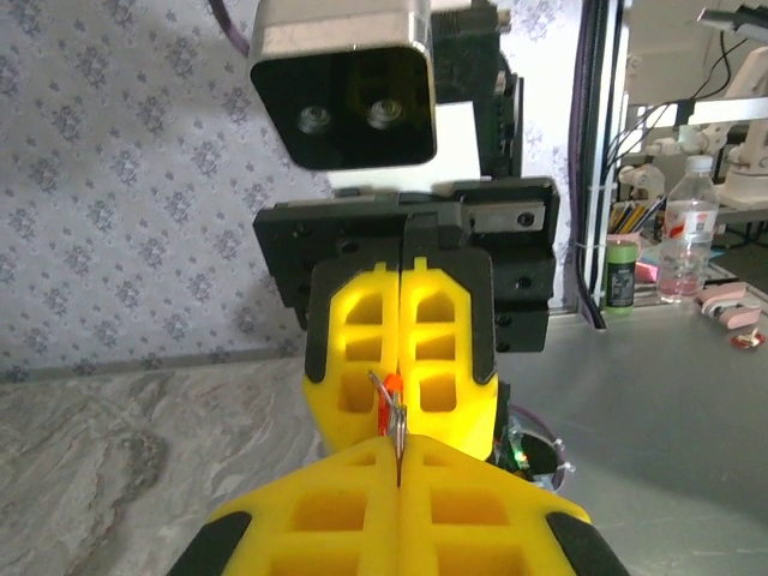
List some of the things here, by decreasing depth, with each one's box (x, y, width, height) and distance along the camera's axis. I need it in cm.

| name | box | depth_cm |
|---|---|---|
| green cylindrical container | [604, 240, 34, 74] | 70.6 |
| pink plastic object | [696, 282, 65, 48] | 70.0 |
| clear plastic bottle | [658, 156, 61, 146] | 69.7 |
| small red object | [378, 373, 25, 63] | 11.6 |

